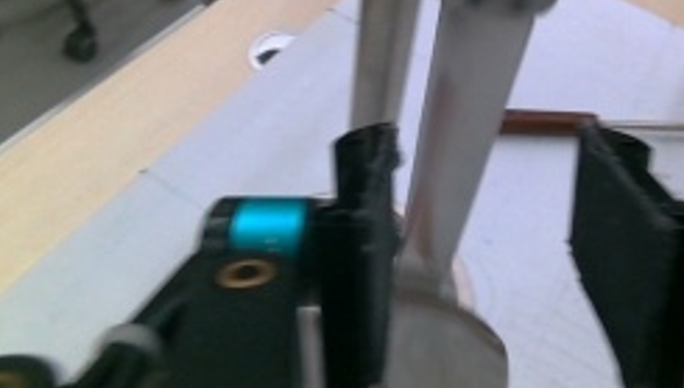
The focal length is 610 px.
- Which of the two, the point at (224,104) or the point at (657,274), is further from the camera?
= point at (224,104)
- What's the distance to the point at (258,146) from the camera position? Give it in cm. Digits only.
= 41.5
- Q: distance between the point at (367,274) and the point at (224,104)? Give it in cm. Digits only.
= 36.8
